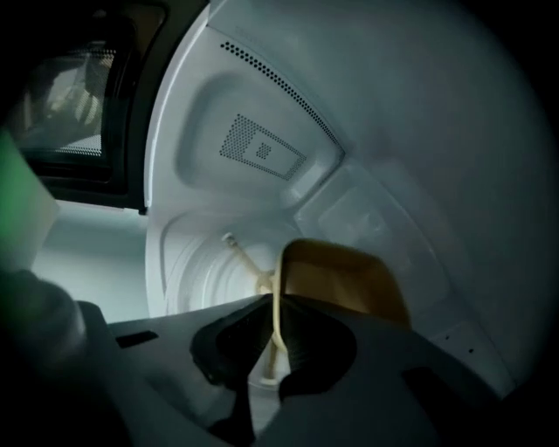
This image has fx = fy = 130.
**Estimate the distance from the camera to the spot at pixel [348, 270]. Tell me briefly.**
Its depth is about 6.2 inches.

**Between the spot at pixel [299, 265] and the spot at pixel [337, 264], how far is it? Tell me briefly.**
2.0 inches or so.

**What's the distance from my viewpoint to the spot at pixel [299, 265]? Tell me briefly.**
That's 5.8 inches.

